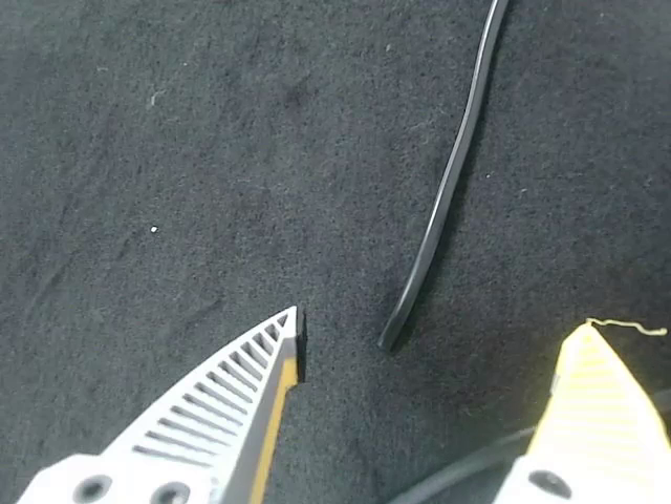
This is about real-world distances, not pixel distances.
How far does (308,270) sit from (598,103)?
9.9cm

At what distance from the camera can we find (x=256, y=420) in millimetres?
92

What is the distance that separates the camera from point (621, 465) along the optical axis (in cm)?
7.8

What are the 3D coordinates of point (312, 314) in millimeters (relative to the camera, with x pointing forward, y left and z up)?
(153, 4, -22)

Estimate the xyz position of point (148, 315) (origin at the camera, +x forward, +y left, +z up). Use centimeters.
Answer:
(17.1, 6.3, -2.5)

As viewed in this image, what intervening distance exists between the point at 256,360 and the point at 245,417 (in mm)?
20

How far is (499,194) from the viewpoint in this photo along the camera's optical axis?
14.2 centimetres

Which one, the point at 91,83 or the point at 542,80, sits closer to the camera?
the point at 542,80

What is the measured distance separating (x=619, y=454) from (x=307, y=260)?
0.099 meters

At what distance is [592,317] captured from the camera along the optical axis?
13.0cm

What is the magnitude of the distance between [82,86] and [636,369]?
0.718 ft

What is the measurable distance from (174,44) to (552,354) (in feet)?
0.564

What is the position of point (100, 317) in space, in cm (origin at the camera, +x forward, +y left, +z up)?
(17.6, 8.2, -2.6)

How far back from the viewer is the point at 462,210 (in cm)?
14.5

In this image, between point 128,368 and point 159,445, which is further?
point 128,368

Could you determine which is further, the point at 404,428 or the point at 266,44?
the point at 266,44

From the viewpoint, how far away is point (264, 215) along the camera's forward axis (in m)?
0.164

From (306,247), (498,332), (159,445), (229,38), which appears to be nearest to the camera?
(159,445)

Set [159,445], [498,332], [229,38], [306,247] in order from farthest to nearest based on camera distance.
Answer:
[229,38], [306,247], [498,332], [159,445]

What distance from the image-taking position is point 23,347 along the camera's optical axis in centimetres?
18.4

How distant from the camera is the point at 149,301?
17.1cm

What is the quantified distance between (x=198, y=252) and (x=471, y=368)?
9.8cm

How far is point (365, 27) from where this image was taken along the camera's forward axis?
0.164 metres
